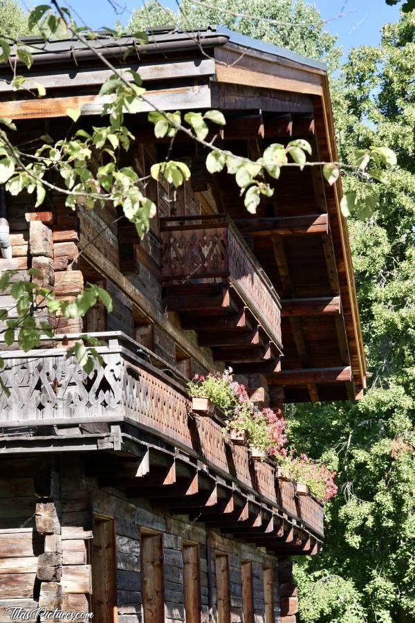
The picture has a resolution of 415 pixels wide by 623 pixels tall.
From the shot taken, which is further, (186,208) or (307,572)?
(307,572)

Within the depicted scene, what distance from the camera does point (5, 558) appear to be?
11.5 metres

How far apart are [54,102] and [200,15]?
126ft

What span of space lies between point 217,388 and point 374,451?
55.1 ft

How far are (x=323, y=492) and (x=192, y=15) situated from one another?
31088 millimetres

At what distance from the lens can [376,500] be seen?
30.7m

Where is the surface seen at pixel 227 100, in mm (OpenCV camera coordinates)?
(227, -2422, 12922)

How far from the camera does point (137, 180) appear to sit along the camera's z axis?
21.2 ft

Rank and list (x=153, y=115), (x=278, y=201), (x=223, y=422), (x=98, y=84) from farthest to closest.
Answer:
(x=278, y=201) > (x=223, y=422) > (x=98, y=84) > (x=153, y=115)

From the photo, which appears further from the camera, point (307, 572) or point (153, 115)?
point (307, 572)

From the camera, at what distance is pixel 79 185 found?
688 centimetres

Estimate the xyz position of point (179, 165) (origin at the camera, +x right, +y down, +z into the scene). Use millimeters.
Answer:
(-160, -838, 6434)

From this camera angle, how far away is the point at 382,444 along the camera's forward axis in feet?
101

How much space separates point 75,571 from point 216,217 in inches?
247

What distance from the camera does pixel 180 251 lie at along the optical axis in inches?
625

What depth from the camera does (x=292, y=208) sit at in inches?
727

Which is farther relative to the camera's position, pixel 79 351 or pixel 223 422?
pixel 223 422

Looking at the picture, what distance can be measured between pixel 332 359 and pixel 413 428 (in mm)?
6947

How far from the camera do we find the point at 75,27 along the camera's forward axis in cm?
634

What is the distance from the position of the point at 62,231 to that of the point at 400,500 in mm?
20001

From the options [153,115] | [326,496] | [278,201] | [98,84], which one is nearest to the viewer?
[153,115]

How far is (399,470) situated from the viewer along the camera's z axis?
30094mm

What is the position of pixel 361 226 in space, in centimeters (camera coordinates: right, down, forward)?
(456, -251, 3328)
